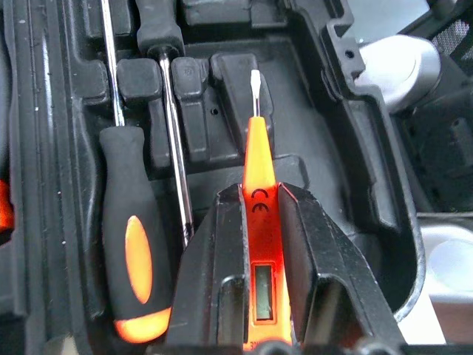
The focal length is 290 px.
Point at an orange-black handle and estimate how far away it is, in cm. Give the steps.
Pixel: (129, 245)
Opposite edges: (102, 237), (163, 230)
Size in pixels = sqrt((163 - 102)^2 + (237 - 230)^2) = 61 px
Physical size: about 2.2 cm
Distance = focal length * physical size / size in pixels = 290 * 2.2 / 61 = 10.5 cm
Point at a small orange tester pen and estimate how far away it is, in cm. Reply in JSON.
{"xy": [259, 178], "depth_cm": 9.8}
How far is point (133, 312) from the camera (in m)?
0.102
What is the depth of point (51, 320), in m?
0.095
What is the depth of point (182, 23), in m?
0.147
